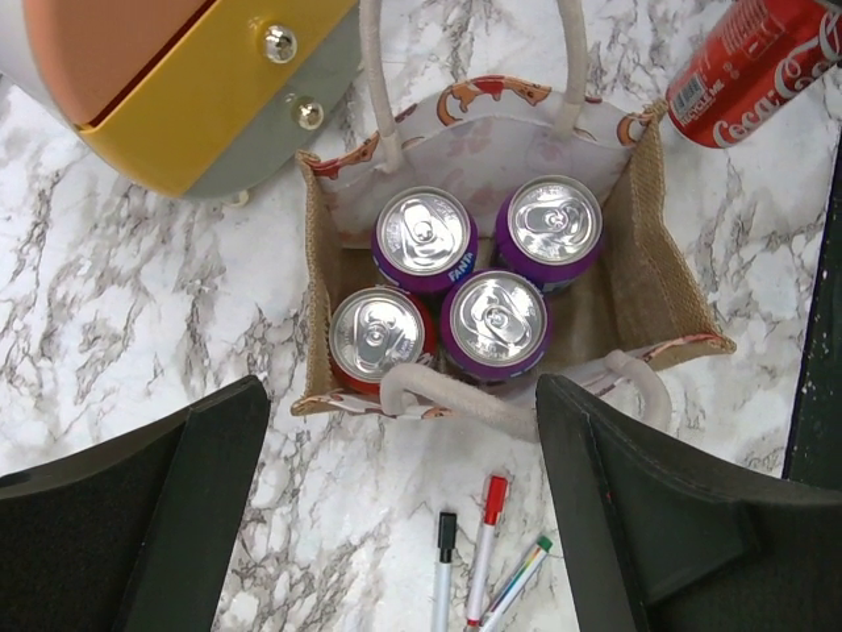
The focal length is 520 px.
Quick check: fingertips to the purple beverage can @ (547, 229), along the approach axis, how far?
roughly 14.7 cm
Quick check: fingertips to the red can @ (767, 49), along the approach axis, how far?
roughly 20.7 cm
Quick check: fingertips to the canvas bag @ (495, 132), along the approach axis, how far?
roughly 21.3 cm
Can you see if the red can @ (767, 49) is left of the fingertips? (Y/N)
N
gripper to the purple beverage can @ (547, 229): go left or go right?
right
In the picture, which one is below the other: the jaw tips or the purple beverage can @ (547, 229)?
the jaw tips
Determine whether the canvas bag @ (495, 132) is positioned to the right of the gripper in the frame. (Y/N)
Y
